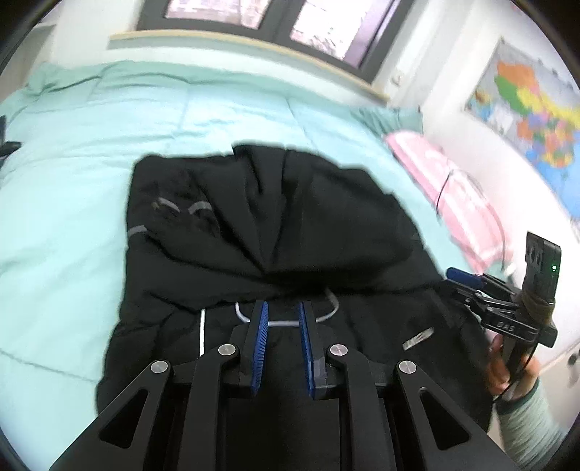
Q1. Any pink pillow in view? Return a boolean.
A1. True

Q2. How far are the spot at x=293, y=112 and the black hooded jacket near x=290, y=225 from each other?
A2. 66.8 centimeters.

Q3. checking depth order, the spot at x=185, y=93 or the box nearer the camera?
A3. Not in the image.

